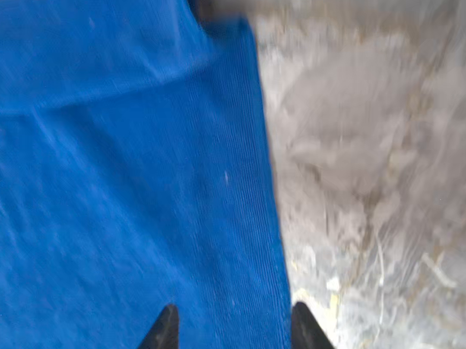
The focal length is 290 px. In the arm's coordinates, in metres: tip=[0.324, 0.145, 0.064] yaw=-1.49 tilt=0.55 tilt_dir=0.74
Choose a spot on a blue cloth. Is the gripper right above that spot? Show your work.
Blue cloth: at (79, 106)
Spot straight below the gripper: (272, 254)
Gap right in the image ≈ -0.119 m
Gap up in the image ≈ 0.075 m
Image right, in the arm's axes = (cos(yaw), sin(yaw)) = (cos(-1.49), sin(-1.49)) = (0.081, -0.997)
Image up, in the arm's axes = (-sin(yaw), cos(yaw)) = (0.997, 0.081)
Move = gap right · image right + gap up · image up = -0.119 · (0.081, -0.997) + 0.075 · (0.997, 0.081) = (0.065, 0.125) m
New position = tip + move = (0.324, 0.145) + (0.065, 0.125) = (0.389, 0.270) m
Distance to move = √(0.065² + 0.125²) = 0.141 m
Lined up (within 0.02 m)? 0.141 ≥ 0.02, so no
